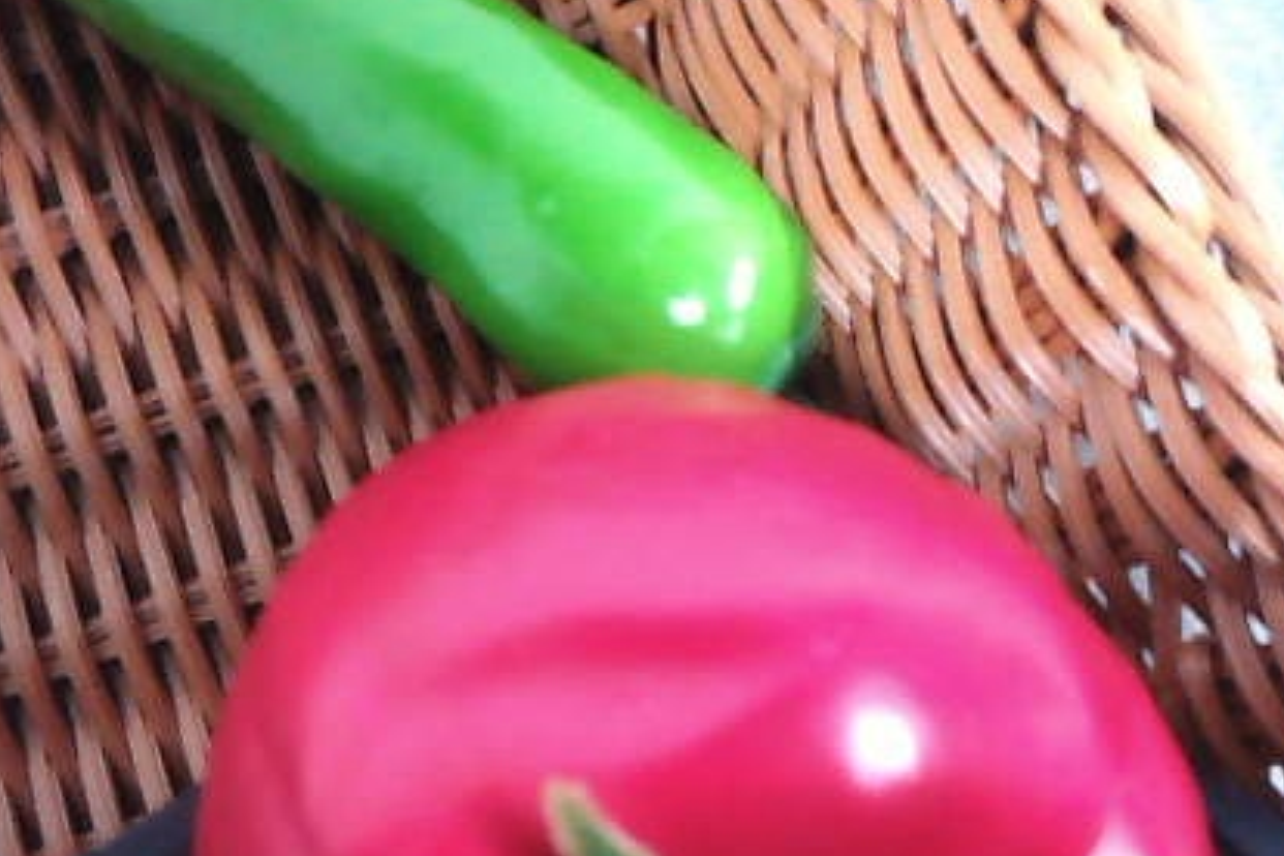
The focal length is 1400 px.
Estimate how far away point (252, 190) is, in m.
0.165
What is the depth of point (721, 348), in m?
0.134
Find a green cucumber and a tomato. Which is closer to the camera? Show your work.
Green cucumber: pixel (283, 48), depth ≈ 13.6 cm
Tomato: pixel (702, 776), depth ≈ 7.6 cm
Comparison: 7.6 < 13.6
Closer to the camera: tomato
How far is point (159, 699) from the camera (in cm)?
15.8
